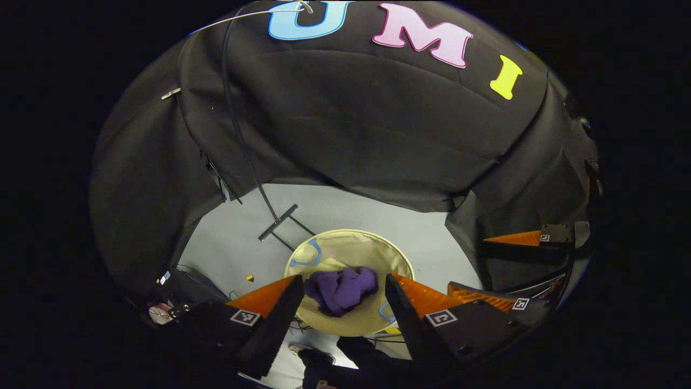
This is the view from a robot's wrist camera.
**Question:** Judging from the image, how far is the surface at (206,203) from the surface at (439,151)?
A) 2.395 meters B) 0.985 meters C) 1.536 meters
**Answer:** C

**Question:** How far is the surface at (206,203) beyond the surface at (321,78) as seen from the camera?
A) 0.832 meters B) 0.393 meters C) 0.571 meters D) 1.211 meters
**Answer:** C

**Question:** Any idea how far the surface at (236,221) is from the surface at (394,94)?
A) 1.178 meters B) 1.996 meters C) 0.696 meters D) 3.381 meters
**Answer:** A

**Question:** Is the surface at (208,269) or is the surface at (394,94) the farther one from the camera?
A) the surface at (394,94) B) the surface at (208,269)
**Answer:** B

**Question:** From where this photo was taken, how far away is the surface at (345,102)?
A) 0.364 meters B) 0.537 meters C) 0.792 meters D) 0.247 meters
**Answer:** B

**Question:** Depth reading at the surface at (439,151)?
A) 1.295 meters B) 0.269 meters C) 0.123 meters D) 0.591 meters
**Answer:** D

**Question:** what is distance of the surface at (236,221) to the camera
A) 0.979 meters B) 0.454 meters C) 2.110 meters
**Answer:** A

